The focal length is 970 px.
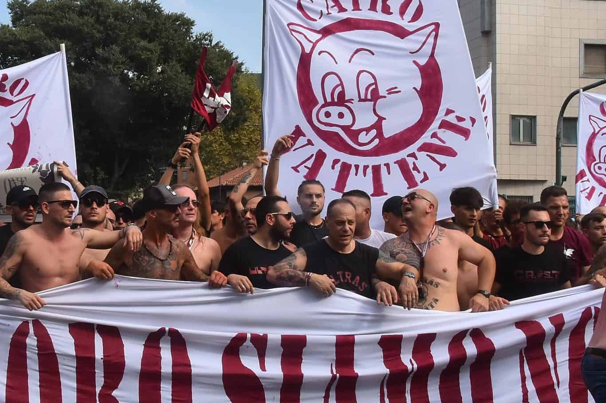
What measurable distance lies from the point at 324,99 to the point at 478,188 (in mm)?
1256

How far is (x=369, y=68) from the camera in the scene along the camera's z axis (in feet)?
23.3

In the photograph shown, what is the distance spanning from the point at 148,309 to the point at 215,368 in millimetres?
508

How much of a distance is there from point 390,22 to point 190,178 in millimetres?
1897

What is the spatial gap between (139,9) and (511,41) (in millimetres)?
14313

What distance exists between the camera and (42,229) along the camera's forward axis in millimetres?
5619

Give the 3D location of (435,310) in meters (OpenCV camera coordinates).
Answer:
(0.77, 0.64, 5.78)

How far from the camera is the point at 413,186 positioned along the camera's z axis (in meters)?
6.91

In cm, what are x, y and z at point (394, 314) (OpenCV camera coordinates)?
(52, 65, 566)

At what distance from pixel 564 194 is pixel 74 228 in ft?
11.2

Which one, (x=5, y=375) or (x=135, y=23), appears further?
(x=135, y=23)

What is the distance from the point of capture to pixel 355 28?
23.6 ft

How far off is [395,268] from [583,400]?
1.37 meters

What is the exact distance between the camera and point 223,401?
5.48 m

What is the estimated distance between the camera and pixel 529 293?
6261 mm

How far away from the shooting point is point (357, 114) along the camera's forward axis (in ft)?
23.0

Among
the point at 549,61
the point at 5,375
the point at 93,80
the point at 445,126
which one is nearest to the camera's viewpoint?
the point at 5,375

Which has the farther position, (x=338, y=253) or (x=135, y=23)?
(x=135, y=23)

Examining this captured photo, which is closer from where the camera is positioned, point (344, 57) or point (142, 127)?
point (344, 57)

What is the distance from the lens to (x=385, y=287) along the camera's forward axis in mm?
5580

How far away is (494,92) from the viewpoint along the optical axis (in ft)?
123

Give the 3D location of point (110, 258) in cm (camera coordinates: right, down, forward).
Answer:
(-114, 34, 569)

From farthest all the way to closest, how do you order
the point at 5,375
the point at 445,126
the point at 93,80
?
the point at 93,80
the point at 445,126
the point at 5,375
